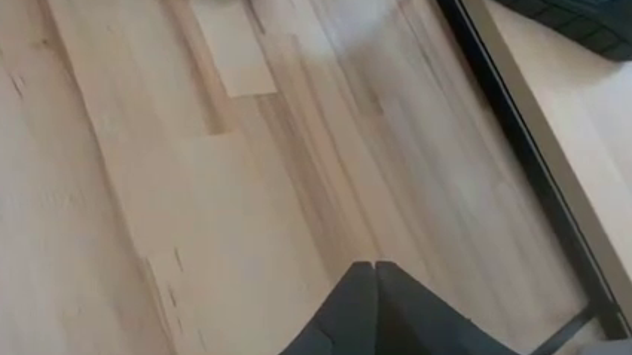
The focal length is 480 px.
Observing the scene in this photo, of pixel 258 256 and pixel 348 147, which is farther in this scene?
pixel 348 147

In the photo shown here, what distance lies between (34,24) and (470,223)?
0.35m

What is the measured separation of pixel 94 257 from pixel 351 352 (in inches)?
8.85

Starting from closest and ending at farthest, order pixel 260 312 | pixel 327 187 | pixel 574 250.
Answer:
pixel 260 312
pixel 327 187
pixel 574 250

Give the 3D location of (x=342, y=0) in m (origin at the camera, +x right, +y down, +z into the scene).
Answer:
(0.025, -0.162, 0.447)

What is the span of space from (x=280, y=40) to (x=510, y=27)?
17.8 cm

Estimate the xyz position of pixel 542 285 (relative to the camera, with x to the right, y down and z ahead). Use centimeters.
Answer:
(20.7, 9.9, 42.8)

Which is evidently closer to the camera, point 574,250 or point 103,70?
point 103,70

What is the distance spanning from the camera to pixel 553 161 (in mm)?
264

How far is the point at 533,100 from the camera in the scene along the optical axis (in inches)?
10.42

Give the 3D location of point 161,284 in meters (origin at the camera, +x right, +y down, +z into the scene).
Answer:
(-0.084, 0.058, 0.264)

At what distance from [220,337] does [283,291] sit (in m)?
0.05

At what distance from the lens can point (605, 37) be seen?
12.10 inches

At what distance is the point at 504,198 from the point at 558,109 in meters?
0.20

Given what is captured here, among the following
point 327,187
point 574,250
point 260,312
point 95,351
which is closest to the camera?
point 95,351

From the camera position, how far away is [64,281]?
0.24m

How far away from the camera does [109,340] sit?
240 mm

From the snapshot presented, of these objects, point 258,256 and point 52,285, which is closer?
point 52,285

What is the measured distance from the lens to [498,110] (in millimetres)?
506

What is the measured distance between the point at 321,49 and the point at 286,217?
0.16m

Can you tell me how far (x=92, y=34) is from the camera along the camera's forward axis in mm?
305

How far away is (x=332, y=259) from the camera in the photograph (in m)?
0.33

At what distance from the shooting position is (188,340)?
0.26 m
